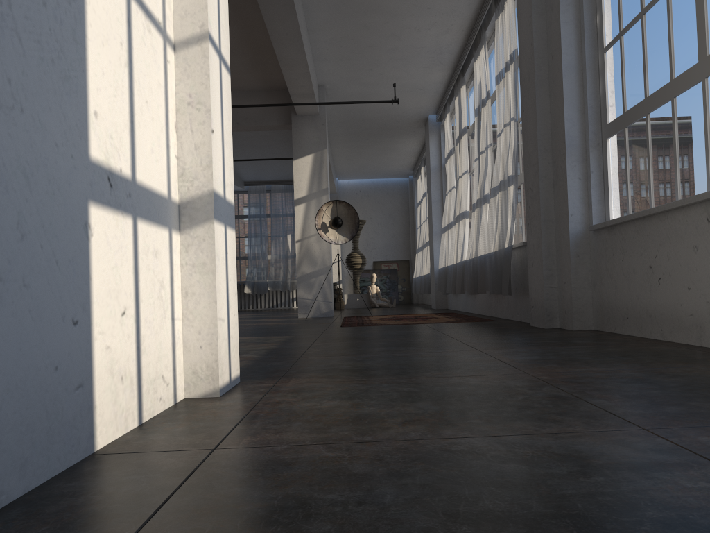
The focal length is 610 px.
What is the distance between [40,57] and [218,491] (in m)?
1.02

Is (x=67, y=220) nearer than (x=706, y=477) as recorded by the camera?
No

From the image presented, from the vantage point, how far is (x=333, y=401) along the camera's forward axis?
2.17 metres

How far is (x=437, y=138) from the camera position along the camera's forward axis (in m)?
12.7

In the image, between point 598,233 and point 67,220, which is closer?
point 67,220

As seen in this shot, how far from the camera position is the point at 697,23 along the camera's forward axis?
12.0ft

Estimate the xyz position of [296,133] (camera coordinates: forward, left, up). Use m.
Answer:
(10.51, 1.45, 2.50)

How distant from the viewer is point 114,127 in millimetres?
1768

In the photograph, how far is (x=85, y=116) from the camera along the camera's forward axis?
1.58 m

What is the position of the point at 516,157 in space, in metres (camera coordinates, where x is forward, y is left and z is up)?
(6.61, -1.45, 1.31)

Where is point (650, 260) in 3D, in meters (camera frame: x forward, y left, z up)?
(4.13, -1.81, 0.13)

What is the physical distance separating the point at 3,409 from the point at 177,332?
1138 millimetres

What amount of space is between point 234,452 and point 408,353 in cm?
231

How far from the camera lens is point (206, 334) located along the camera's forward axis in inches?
93.3

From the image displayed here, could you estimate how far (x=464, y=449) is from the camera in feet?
4.77

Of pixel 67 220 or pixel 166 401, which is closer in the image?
pixel 67 220

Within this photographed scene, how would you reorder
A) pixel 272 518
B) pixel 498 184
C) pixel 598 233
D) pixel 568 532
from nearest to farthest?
pixel 568 532
pixel 272 518
pixel 598 233
pixel 498 184

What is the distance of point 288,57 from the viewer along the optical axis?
795cm

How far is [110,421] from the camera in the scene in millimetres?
1666

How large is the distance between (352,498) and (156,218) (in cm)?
136

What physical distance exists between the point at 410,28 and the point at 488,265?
3509 mm

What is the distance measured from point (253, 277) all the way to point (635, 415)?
1767 cm

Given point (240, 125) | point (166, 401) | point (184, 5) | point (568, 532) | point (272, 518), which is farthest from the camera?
point (240, 125)
